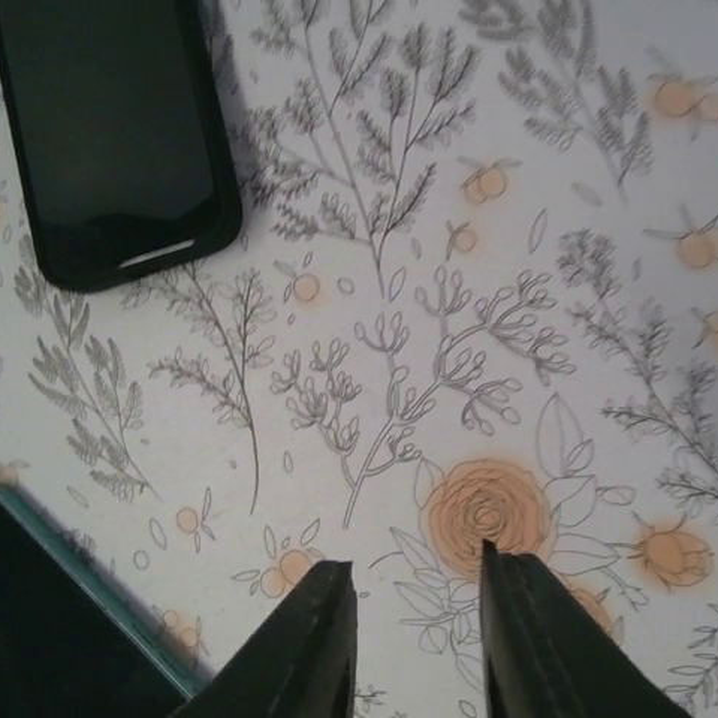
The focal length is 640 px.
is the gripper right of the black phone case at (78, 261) yes
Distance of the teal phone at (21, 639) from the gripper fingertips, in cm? 19.7 centimeters from the fingertips.
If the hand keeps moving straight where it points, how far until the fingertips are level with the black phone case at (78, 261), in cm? I'd say 13.8 centimeters.
